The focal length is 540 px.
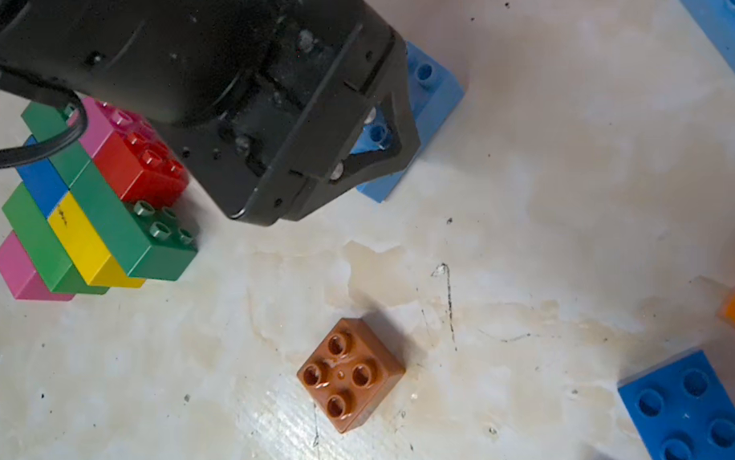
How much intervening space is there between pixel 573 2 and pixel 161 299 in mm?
253

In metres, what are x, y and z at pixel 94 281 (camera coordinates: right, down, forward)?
(-0.133, 0.023, 0.286)

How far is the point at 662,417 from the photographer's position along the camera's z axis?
0.181m

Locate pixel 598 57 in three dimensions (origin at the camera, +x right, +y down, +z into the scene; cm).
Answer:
(10.4, -7.2, 22.9)

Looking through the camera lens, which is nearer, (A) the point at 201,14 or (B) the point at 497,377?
(A) the point at 201,14

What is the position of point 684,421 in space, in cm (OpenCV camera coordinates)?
(11.0, 6.1, 17.8)

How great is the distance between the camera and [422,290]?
0.804 ft

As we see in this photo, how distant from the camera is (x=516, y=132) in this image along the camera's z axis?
239 millimetres

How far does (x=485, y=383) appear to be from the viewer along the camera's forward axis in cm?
22.7

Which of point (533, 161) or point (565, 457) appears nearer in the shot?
point (565, 457)

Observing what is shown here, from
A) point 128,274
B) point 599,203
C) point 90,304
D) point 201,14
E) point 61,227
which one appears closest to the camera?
point 201,14

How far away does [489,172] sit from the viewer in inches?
9.48

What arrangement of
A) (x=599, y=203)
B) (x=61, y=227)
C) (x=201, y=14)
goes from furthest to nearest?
(x=61, y=227), (x=599, y=203), (x=201, y=14)

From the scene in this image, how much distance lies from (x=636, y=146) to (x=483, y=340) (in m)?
0.101

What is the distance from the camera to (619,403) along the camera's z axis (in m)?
0.204

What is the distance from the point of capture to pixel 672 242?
0.670 ft

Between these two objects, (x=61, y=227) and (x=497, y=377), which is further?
(x=61, y=227)

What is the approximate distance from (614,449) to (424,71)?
0.165 m

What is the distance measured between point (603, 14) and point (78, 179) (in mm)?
274

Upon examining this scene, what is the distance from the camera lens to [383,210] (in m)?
0.260

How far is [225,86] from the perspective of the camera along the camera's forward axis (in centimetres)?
15.5

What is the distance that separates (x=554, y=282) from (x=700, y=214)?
0.063 m

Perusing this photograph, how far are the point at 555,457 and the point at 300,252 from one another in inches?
5.72
